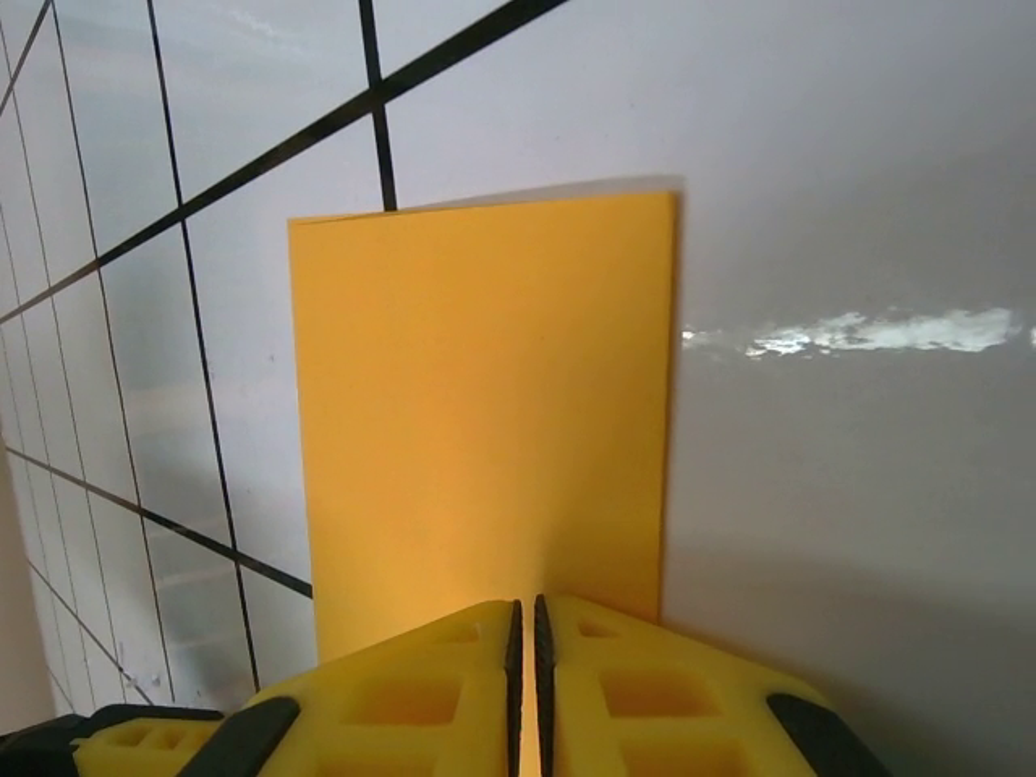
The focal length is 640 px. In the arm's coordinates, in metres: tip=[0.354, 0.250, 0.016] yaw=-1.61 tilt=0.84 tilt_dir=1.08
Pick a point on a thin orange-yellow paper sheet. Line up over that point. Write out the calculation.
Thin orange-yellow paper sheet: pixel (483, 347)
Spot straight below the gripper: (554, 619)
Error right in the image ≈ -0.013 m
Error up in the image ≈ 0.042 m
Image right, in the arm's axes = (cos(yaw), sin(yaw)) = (cos(-1.61), sin(-1.61)) = (-0.039, -0.999)
Image up, in the arm's axes = (-sin(yaw), cos(yaw)) = (0.999, -0.039)
Move = error right × image right + error up × image up = -0.013 × (-0.039, -0.999) + 0.042 × (0.999, -0.039) = (0.042, 0.011) m
Target = tip + move = (0.354, 0.250) + (0.042, 0.011) = (0.396, 0.261) m
Length of the move = √(0.042² + 0.011²) = 0.043 m
Lined up to begin with (within 0.02 m)? 0.043 ≥ 0.02, so no
